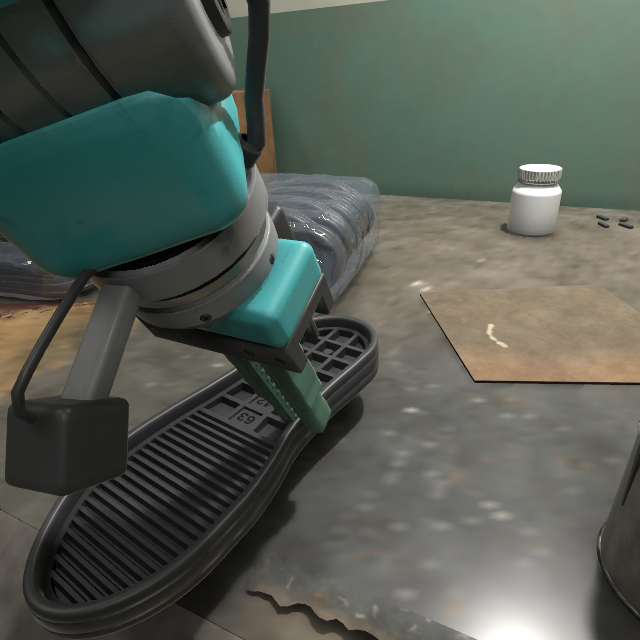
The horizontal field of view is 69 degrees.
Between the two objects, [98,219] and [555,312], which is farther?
[555,312]

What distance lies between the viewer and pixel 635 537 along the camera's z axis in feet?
0.76

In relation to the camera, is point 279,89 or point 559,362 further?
point 279,89

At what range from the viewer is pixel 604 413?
0.37m

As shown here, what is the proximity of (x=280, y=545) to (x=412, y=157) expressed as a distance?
2.939 ft

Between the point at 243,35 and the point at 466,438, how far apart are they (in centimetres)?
104.0

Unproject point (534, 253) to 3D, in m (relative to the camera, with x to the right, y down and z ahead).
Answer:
(0.313, -0.097, 0.682)

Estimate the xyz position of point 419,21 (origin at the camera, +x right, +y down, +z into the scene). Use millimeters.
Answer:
(189, -566, 885)

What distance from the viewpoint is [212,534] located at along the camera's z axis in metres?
0.23

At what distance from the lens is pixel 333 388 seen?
1.065 ft

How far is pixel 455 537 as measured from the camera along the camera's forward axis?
0.930ft

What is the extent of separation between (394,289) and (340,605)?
0.41 meters

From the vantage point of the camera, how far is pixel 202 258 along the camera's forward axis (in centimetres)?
14.1

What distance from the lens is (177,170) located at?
115 millimetres

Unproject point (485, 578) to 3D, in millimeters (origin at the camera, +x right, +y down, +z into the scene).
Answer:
(92, 144, 260)

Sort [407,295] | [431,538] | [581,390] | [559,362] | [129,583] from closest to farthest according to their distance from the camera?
[129,583]
[431,538]
[581,390]
[559,362]
[407,295]

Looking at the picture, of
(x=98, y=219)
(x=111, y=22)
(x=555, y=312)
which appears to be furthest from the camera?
(x=555, y=312)

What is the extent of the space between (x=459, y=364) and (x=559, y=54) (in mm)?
689

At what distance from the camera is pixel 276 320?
164mm

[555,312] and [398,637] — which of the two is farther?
[555,312]

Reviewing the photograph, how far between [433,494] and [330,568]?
8.6 cm

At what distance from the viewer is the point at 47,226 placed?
0.12 metres

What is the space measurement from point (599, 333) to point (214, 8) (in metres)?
0.49
